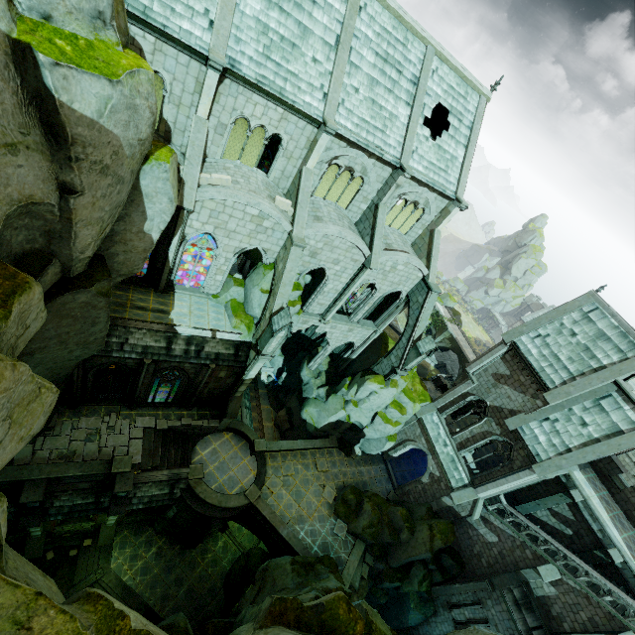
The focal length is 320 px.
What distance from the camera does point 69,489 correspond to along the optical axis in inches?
694

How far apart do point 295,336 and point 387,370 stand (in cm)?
1654

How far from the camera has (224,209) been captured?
53.3 feet

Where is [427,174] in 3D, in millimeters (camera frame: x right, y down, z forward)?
(7424, -9709, 21500)

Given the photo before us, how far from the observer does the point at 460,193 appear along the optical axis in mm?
23156

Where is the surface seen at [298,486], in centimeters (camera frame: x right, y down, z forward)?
(-152, 1329, 2494)

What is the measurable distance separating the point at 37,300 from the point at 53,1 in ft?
20.9

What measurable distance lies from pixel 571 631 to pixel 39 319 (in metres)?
30.8

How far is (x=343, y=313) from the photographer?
32.7 metres

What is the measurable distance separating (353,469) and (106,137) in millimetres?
28812

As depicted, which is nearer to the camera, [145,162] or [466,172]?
[145,162]

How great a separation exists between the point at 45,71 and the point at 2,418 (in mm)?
6984

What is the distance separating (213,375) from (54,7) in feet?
58.3

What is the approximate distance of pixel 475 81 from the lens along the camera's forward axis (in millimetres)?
22047

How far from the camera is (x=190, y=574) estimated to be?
24.4 m

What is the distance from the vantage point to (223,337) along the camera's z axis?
772 inches

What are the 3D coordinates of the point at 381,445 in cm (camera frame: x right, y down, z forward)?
(564, 1132, 2798)

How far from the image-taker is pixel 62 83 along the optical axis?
647 cm

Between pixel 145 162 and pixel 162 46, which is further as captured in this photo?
pixel 162 46

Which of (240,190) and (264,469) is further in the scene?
(264,469)

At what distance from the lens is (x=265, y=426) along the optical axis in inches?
1385

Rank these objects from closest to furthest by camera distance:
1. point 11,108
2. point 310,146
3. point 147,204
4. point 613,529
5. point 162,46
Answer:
point 11,108
point 147,204
point 162,46
point 310,146
point 613,529

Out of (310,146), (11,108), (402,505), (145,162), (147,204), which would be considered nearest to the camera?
(11,108)
